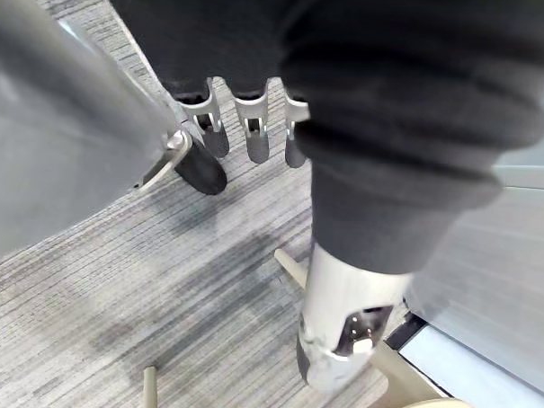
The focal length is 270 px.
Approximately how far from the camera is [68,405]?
50.2 cm

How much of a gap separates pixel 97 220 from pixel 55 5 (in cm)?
33.1

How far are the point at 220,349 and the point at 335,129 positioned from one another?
62.0 centimetres

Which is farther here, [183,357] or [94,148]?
[183,357]

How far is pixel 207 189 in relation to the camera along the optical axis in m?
0.503

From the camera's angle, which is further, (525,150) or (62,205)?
(525,150)

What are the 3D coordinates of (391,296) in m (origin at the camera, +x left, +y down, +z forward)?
(-0.041, 0.031, 0.090)

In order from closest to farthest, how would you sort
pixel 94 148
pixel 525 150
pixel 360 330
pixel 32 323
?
pixel 360 330 < pixel 94 148 < pixel 525 150 < pixel 32 323

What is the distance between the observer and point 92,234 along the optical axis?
480 millimetres

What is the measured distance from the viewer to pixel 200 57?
77 millimetres

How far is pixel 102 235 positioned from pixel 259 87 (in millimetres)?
493

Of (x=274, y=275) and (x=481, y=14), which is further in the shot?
(x=274, y=275)

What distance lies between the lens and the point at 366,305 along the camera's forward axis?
0.292 ft

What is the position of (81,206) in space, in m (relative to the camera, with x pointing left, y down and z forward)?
(0.101, 0.001, 0.148)

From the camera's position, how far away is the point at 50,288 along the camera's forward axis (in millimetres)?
471

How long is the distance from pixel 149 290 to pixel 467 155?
0.562 meters

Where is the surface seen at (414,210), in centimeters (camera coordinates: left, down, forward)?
(-3.5, 0.2, 6.6)

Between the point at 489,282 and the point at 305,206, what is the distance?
1.137 ft

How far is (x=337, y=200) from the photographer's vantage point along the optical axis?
7.2 cm

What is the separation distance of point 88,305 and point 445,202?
1.940 feet

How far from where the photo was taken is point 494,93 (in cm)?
5.6

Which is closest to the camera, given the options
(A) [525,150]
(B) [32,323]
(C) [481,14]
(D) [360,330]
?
(C) [481,14]

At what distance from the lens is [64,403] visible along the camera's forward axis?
0.499 m
